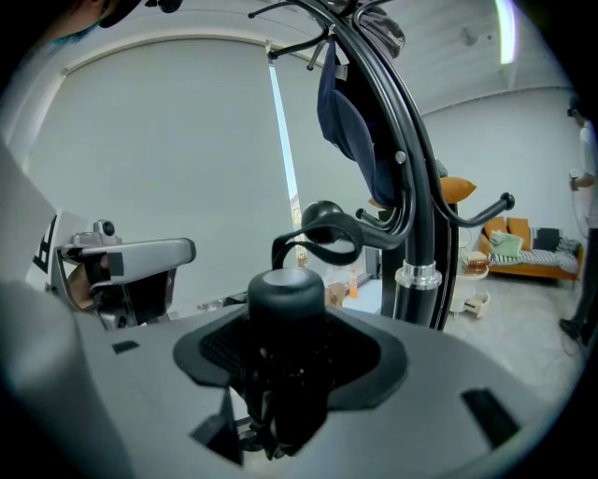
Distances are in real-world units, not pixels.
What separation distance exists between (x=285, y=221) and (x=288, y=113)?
0.69 metres

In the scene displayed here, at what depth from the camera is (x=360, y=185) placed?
40.01 inches

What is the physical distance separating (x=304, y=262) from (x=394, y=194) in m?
0.71

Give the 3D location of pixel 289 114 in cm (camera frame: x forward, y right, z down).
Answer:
(70.8, -3.2, -77.5)

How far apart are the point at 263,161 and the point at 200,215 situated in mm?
408

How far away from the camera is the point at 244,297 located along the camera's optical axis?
25.26 inches

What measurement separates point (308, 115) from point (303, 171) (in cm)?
45.6

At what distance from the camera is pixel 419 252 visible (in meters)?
0.12

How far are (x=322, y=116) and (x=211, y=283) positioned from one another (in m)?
0.69

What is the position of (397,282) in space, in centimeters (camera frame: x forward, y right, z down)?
(14.1, 12.2, 5.1)

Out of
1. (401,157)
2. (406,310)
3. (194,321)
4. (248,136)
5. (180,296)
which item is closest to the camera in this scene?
(194,321)

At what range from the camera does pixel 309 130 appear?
78.1 centimetres

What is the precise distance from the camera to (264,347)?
0.290 ft

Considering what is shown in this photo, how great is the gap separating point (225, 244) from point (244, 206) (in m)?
0.20

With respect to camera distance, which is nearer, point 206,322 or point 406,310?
point 206,322

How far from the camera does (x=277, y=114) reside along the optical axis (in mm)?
676

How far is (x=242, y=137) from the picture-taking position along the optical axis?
60.1 centimetres

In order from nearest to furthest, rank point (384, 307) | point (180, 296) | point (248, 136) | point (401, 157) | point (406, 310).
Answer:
point (401, 157)
point (406, 310)
point (180, 296)
point (248, 136)
point (384, 307)

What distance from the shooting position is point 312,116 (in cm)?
79.1

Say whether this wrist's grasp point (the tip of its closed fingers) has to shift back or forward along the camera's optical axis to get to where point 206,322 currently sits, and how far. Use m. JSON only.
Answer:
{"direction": "back", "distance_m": 0.036}

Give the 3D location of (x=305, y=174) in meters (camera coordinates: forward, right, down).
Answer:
(0.769, 0.062, -0.373)

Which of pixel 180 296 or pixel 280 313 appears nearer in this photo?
pixel 280 313

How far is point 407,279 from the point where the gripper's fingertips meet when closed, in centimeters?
13.4

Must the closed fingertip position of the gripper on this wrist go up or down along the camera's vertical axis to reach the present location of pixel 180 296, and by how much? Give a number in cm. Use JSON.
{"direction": "down", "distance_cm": 20.0}

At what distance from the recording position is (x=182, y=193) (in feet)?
1.63

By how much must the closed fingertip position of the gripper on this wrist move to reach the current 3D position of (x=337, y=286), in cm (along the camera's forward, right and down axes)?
(66.4, 25.8, 22.1)

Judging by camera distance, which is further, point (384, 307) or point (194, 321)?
point (384, 307)
